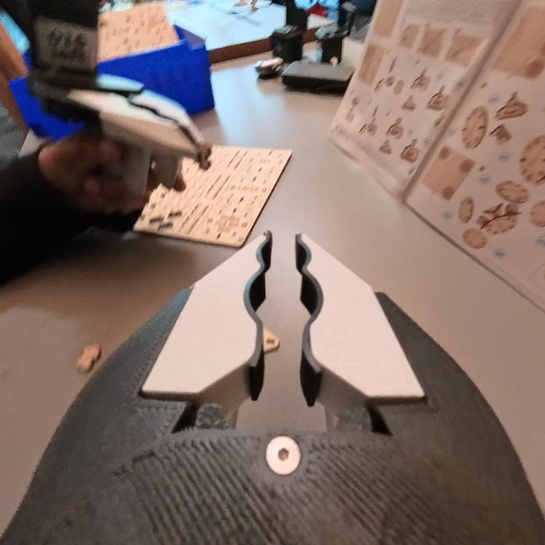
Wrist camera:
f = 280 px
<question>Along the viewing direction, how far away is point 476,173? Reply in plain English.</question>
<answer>That's 9in.</answer>
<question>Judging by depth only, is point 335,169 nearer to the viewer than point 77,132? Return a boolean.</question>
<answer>False</answer>
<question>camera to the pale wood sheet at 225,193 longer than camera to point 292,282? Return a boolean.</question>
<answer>True</answer>
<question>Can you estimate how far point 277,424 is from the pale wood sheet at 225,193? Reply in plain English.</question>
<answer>About 10in apart.</answer>
